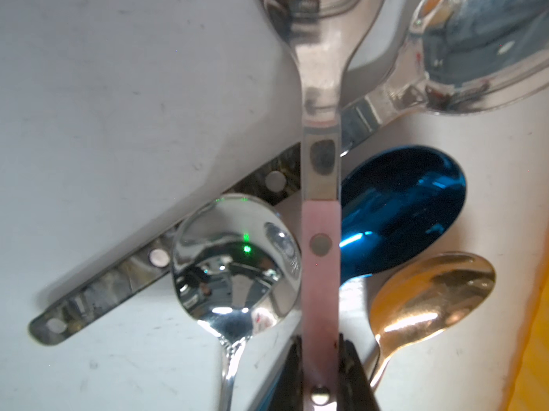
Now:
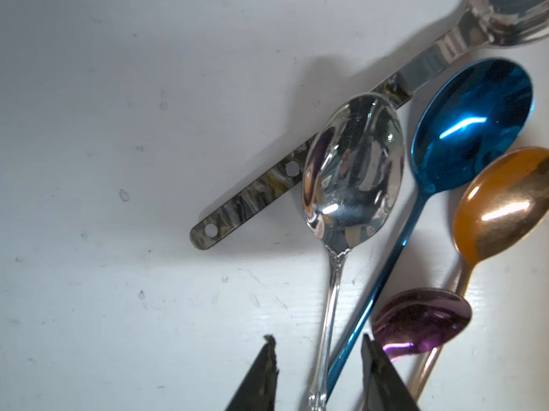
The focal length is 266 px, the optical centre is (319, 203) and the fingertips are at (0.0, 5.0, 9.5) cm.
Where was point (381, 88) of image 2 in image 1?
[274, 165]
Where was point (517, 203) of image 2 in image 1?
[428, 313]
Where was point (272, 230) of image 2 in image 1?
[149, 315]
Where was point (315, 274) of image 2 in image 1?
[209, 359]
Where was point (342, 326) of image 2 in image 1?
out of view
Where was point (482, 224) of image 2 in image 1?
[396, 324]
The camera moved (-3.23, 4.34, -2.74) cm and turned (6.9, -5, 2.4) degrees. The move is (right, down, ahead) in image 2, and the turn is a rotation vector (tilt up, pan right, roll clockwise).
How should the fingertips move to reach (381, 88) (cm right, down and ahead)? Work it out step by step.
In image 1: (274, 165)
Lens distortion: small
With the camera's turn undone = (274, 165) rotated by (-6.9, 5, -2.4) degrees = (297, 199)
Shift in y = 199 - 88 = 111 px
Pixels from centre = 199 - 203 = -4 px
Depth = (focal length * move down - pixels from centre * move ahead) / shift = (266 * 4.34 - (-4) * (-2.74)) / 111 = (1154.44 - 10.96) / 111 = 1143.48 / 111 = 10.3 cm
Right of the camera ≈ 2.4 cm
Down from the camera ≈ -4.2 cm
Offset = (right, down, depth) - fingertips = (2.4, -4.2, 10.3) - (0.0, 5.0, 9.5) = (2.4, -9.2, 0.8) cm
Is that point where the fingertips would close? no
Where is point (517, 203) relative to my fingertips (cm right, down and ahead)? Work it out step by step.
In image 1: (428, 313)
Lens distortion: small
With the camera's turn undone = (428, 313) rotated by (-6.9, 5, -2.4) degrees = (470, 353)
Shift in y = 353 - 203 = 150 px
Pixels from centre = 353 - 203 = 150 px
Depth = (focal length * move down - pixels from centre * move ahead) / shift = (266 * 4.34 - 150 * (-2.74)) / 150 = (1154.44 - (-411)) / 150 = 1565.44 / 150 = 10.4 cm
Right of the camera = (x - centre x) * depth / focal length = (517 - 319) * 10.4 / 266 = 7.7 cm
Down from the camera = (y - centre y) * depth / focal length = (203 - 203) * 10.4 / 266 = 0.0 cm
Offset = (right, down, depth) - fingertips = (7.7, 0.0, 10.4) - (0.0, 5.0, 9.5) = (7.7, -5.0, 0.9) cm
Is that point where the fingertips would close? no
